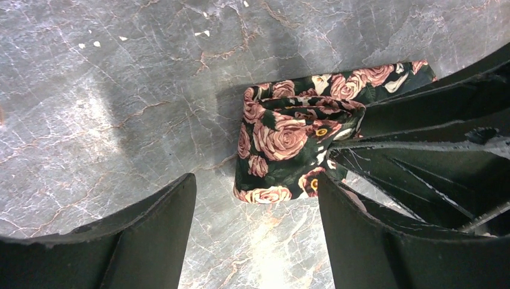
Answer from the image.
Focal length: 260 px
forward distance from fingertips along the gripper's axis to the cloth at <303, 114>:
39 millimetres
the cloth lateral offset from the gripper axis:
right 30 millimetres
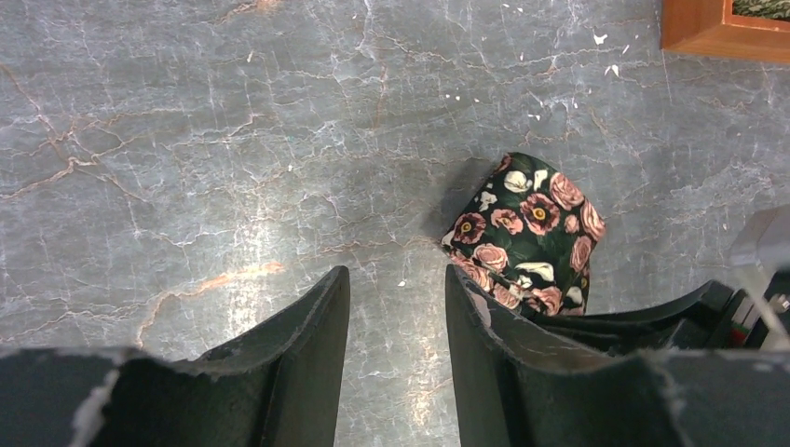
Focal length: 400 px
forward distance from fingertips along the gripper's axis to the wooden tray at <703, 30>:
189 millimetres
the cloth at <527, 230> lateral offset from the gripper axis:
right 75 millimetres
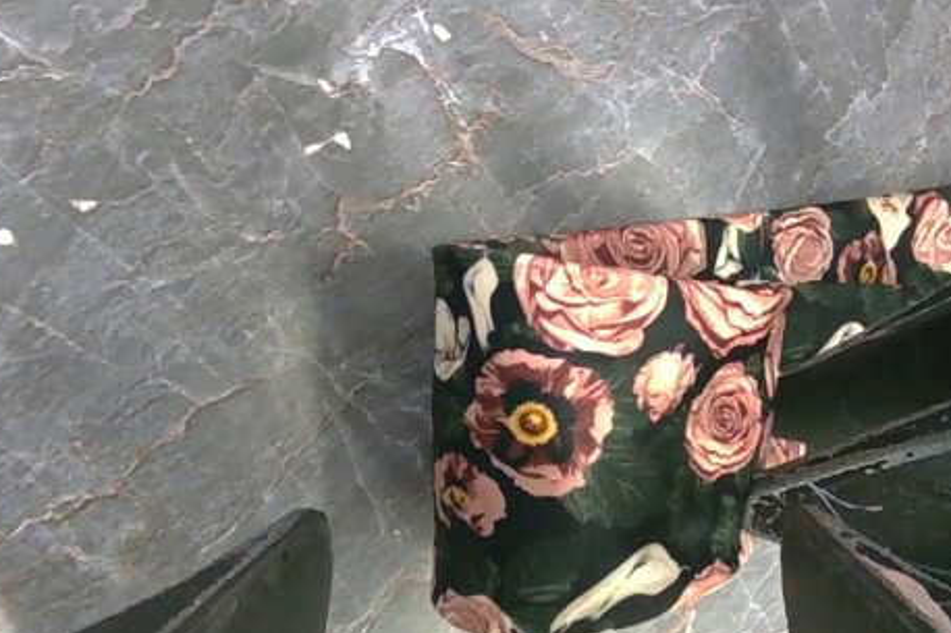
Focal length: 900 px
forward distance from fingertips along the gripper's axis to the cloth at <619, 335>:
16 millimetres
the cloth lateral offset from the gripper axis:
right 10 millimetres
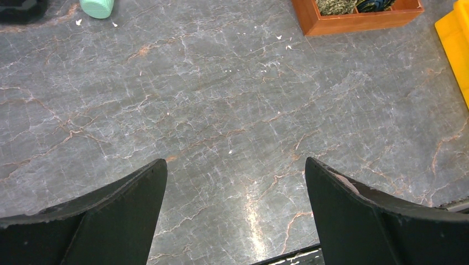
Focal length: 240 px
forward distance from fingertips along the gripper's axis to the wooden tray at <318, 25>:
325 millimetres
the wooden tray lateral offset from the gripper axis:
right 143 millimetres
